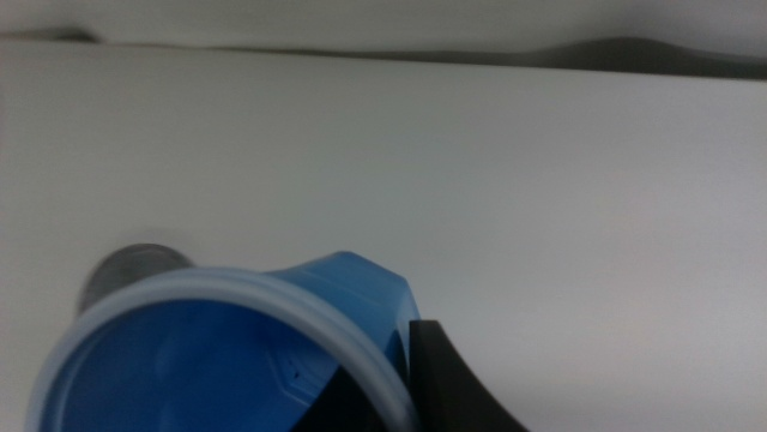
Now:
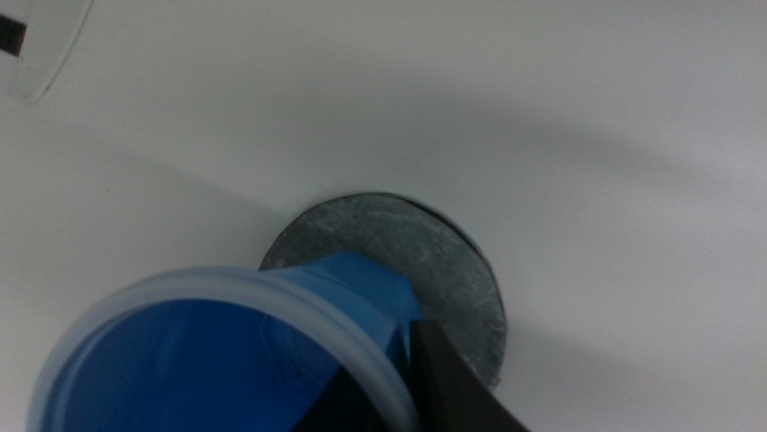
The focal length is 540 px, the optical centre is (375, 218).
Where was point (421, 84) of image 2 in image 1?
[157, 189]
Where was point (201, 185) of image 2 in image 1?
[59, 264]
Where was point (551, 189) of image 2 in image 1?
[217, 219]
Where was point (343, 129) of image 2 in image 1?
[126, 218]
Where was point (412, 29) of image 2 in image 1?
[150, 167]
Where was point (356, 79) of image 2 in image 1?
[130, 195]
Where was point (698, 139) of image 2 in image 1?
[267, 183]
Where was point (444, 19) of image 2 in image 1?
[163, 160]
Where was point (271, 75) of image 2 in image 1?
[90, 202]
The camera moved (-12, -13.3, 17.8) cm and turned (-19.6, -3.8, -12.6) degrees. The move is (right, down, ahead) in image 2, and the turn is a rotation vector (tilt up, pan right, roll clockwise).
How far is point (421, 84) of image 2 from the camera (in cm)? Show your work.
Match in image 1: (157, 189)
Lens distortion: small
With the camera's turn undone = (157, 189) rotated by (19.6, 3.8, 12.6) degrees = (212, -51)
Parallax in x = 212 − 421 = -209 px
Pixels from centre = 212 − 375 = -163 px
Depth = (focal length × move right − pixels from centre × move ahead) ÷ parallax = (540 × (-12) − (-163) × 17.8) ÷ (-209) = (-6480 − (-2901.4)) ÷ (-209) = -3578.6 ÷ (-209) = 17.1 cm
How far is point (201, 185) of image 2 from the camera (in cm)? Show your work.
Match in image 1: (59, 264)
Lens distortion: small
With the camera's turn undone = (59, 264) rotated by (19.6, 3.8, 12.6) degrees = (109, 10)
Parallax in y = 10 − 185 = -175 px
Pixels from centre = 10 − 218 = -208 px
Depth = (focal length × move down − pixels from centre × move ahead) ÷ parallax = (540 × (-13.3) − (-208) × 17.8) ÷ (-175) = (-7182 − (-3702.4)) ÷ (-175) = -3479.6 ÷ (-175) = 19.9 cm
